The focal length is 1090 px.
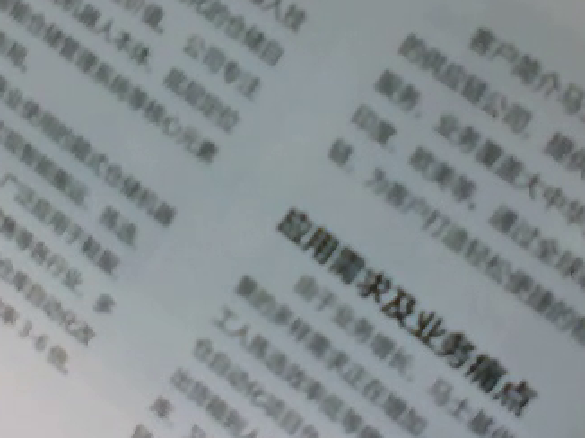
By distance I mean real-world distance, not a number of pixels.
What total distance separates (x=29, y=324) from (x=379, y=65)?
6.1 centimetres

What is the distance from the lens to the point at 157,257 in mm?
145

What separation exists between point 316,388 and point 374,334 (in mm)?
10

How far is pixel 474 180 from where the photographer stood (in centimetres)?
13.3

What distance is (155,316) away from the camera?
14.6cm

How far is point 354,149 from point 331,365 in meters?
0.03

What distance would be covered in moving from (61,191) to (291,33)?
0.127 ft

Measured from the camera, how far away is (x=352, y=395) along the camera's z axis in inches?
5.41

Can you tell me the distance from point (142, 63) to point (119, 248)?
0.082ft

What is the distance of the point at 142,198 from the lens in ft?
0.48

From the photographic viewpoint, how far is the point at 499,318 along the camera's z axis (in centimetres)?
13.2

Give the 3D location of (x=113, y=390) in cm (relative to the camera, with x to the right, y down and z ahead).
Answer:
(-2.5, 2.4, 14.8)

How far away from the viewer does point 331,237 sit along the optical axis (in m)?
0.14

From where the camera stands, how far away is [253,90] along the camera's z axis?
141mm

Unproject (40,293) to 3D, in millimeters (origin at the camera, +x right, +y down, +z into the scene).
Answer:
(-35, 10, 151)

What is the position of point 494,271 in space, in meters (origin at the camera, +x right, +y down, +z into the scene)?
(0.024, 0.006, 0.132)

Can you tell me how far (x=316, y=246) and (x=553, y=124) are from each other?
0.105 ft

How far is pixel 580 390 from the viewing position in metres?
0.13
